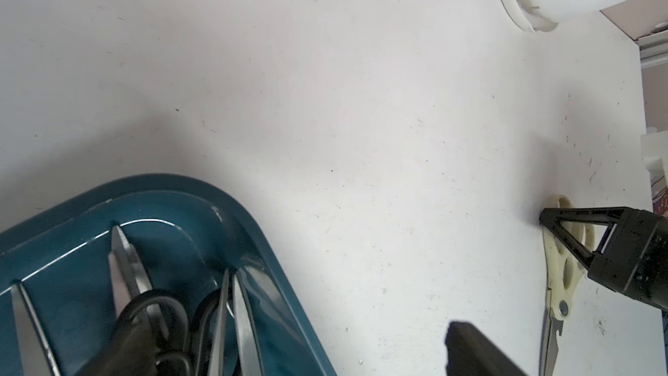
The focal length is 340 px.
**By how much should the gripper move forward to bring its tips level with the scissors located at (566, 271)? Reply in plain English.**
Along the gripper's pointing direction, the scissors located at (566, 271) lie ahead of the fingertips by 0.212m.

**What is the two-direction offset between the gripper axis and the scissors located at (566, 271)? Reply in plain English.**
To center the scissors located at (566, 271) on the tool axis, the gripper moves 0.294m to the right and 0.199m down.

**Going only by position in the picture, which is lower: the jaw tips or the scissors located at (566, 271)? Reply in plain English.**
In the picture, the jaw tips appear lower than the scissors located at (566, 271).

